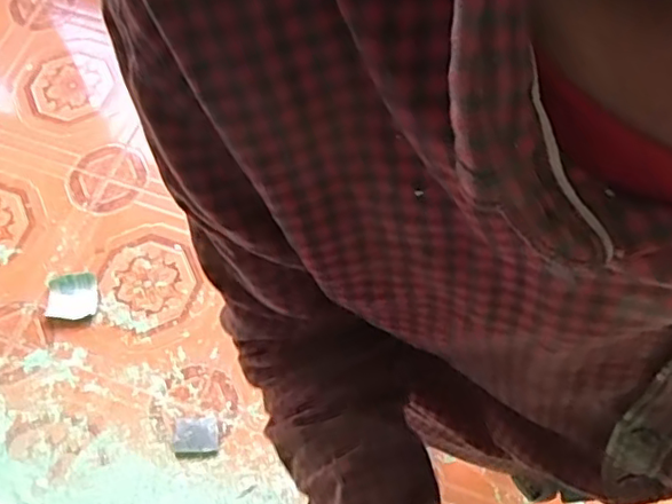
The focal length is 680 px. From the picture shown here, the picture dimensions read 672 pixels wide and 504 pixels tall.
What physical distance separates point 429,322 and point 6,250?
56.79 inches

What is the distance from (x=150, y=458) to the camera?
128.4 centimetres

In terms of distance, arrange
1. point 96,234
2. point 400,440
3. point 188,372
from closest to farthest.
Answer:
point 400,440 < point 188,372 < point 96,234

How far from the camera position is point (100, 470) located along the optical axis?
1278mm

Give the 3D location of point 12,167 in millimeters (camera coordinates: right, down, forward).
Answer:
(-754, -196, 1590)

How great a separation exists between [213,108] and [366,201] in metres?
0.057

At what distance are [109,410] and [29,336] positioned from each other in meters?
0.240

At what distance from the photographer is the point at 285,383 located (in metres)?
0.346

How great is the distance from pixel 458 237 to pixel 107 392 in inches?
50.20

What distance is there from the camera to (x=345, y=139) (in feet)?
0.650

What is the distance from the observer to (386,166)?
0.201 metres

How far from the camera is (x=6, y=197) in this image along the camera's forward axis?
60.19 inches

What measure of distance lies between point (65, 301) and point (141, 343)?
177mm

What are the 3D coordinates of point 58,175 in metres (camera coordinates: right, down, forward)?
(-0.640, -0.176, 1.579)

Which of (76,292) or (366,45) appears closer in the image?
(366,45)

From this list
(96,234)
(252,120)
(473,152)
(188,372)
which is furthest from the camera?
(96,234)

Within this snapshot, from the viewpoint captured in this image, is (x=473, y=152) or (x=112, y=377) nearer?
(x=473, y=152)

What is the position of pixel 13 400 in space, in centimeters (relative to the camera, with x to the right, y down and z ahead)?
(-63.3, 29.1, 134.0)

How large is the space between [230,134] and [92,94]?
165.1 centimetres

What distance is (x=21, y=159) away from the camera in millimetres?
1606

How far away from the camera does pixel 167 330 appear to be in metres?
1.401

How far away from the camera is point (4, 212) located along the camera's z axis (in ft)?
5.014
